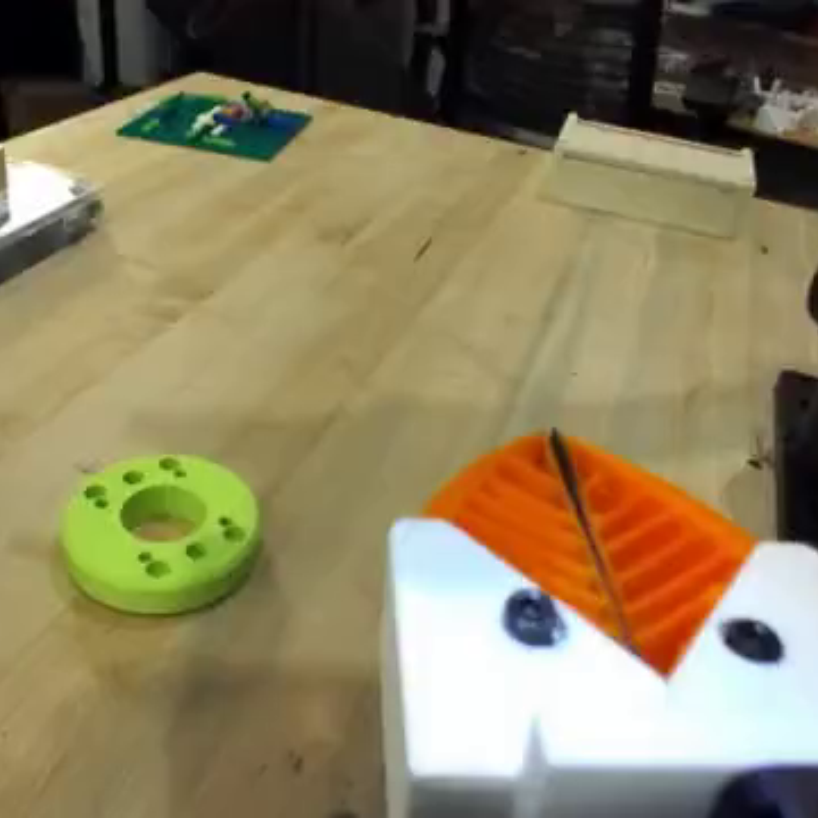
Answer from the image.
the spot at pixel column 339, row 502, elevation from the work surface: 0 cm
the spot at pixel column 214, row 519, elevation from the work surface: 2 cm
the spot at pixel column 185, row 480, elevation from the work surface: 2 cm
